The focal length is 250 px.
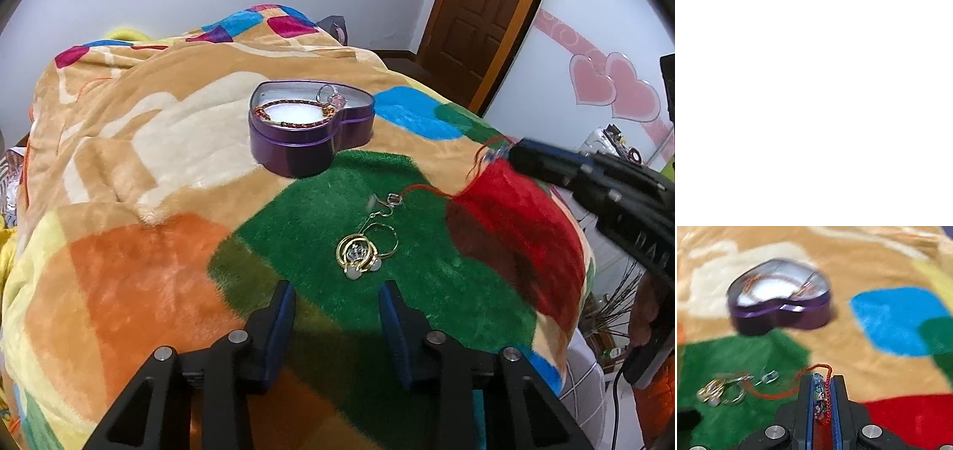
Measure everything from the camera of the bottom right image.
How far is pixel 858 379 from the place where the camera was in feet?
0.598

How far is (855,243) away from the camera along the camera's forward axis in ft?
1.117

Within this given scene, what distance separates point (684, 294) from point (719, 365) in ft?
0.464

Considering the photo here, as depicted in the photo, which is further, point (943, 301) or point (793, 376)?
point (943, 301)

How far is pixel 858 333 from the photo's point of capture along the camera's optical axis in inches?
8.86

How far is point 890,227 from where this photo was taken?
0.536 m

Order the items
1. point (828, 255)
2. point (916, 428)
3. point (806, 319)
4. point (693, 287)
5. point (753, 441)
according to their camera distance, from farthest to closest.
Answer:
point (828, 255) → point (693, 287) → point (806, 319) → point (916, 428) → point (753, 441)

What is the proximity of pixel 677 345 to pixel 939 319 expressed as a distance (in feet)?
0.875

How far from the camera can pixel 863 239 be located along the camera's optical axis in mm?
353

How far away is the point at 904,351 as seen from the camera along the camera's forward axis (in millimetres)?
203

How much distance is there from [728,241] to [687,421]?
0.945 ft

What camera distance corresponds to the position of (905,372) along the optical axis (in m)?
0.186

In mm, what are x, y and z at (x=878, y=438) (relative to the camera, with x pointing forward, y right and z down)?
(77, 21, 34)

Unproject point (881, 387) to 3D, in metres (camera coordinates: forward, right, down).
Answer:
(0.176, 0.049, 0.037)

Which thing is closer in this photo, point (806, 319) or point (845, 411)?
point (845, 411)

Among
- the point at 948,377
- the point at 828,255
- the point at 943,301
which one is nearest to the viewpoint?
the point at 948,377

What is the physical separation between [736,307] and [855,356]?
11.3 cm

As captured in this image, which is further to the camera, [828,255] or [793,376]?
[828,255]

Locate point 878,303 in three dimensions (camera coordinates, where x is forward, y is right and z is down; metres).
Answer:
(0.252, 0.066, -0.035)

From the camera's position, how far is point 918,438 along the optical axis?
146 millimetres

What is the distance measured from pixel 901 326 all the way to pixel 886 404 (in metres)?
0.089

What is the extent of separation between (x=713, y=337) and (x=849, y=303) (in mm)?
143

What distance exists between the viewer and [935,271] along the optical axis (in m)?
0.298
